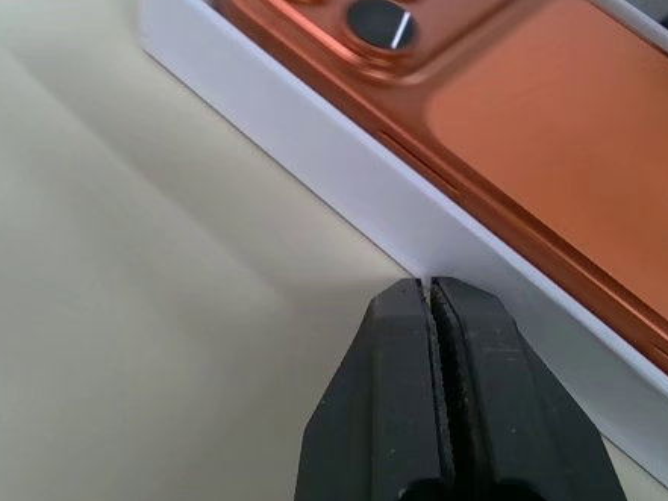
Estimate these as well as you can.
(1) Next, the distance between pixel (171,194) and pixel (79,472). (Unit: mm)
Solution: 47 millimetres
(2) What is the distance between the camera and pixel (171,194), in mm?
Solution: 105 millimetres
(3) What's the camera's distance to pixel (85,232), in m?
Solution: 0.098 metres
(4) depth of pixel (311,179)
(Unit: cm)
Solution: 10.7 centimetres
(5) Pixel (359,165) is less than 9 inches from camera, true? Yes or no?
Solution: yes
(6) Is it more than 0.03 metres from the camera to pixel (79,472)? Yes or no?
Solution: yes
